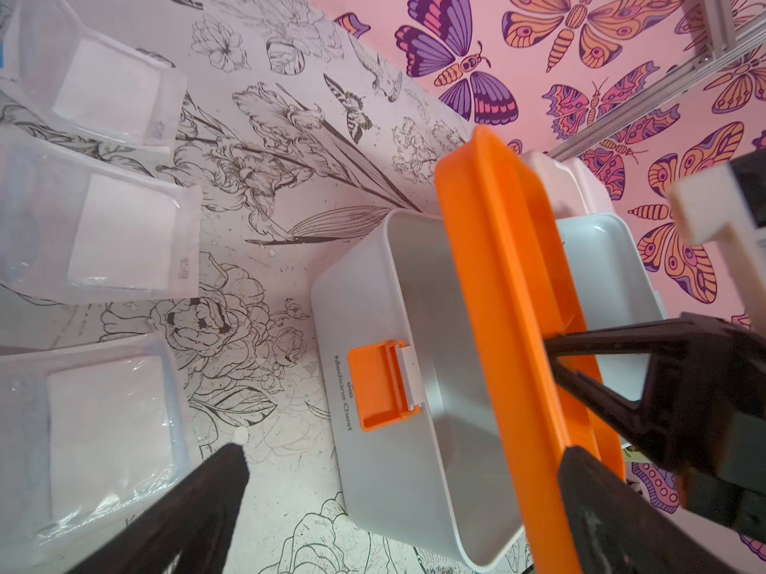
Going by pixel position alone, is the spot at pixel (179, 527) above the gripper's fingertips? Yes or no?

No

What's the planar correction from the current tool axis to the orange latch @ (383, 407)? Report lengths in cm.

left 1.3, down 6.2

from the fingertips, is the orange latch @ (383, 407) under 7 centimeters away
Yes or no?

No

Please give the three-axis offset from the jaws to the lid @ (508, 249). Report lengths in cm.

right 4.4, up 3.7, forward 6.7

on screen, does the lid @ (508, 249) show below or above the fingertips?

Above

